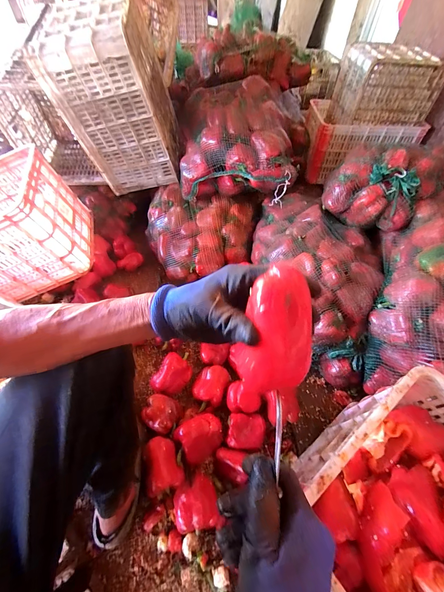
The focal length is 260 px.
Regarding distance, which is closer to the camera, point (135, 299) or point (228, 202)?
point (135, 299)

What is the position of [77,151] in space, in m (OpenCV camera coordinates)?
(-0.682, -0.684, 1.247)

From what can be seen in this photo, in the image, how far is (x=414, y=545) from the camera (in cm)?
36.3

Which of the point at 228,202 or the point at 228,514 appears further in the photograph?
the point at 228,202

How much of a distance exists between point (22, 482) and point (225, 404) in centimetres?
53.5

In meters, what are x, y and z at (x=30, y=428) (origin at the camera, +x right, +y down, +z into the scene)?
(-0.236, 0.163, 0.325)

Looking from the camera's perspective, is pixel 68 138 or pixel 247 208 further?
pixel 68 138

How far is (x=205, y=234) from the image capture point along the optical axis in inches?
39.57

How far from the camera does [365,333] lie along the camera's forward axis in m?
0.719

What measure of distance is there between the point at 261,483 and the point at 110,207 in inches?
50.40

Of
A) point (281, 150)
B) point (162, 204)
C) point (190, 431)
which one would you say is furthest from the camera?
point (162, 204)

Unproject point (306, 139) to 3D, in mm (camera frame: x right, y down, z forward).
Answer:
(391, -724, 1217)

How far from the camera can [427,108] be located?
1187mm

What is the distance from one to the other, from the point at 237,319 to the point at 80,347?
19.4cm

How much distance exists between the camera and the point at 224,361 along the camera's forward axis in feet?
2.689

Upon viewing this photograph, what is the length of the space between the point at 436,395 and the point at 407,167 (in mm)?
723

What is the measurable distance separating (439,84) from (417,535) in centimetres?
159.0

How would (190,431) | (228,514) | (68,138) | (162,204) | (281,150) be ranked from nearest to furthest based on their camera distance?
(228,514) → (190,431) → (281,150) → (162,204) → (68,138)

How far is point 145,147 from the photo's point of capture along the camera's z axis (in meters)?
0.989

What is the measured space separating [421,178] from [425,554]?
36.18 inches

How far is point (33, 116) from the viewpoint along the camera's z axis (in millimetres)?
1126

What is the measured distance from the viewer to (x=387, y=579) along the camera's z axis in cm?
35.2

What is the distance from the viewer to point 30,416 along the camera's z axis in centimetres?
32.8
